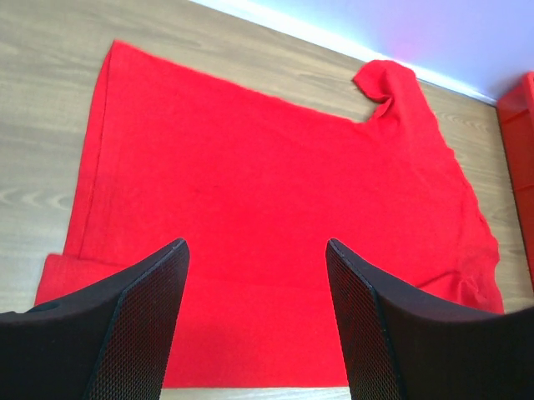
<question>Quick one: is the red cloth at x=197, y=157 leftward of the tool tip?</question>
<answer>yes</answer>
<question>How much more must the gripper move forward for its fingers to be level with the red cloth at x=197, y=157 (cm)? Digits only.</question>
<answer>21.4</answer>
